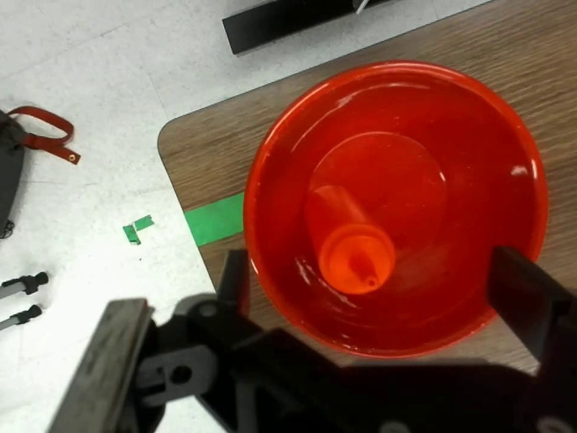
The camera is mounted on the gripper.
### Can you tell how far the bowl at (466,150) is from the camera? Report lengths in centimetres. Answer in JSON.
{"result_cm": 24.9}

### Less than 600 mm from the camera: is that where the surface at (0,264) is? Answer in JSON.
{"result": false}

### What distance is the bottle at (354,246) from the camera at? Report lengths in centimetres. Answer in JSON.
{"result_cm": 18.8}

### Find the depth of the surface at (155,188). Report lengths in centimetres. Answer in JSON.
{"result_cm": 97.6}

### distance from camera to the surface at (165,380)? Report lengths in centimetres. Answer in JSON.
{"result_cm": 10.2}

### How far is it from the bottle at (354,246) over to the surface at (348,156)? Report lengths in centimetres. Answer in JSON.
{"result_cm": 9.3}

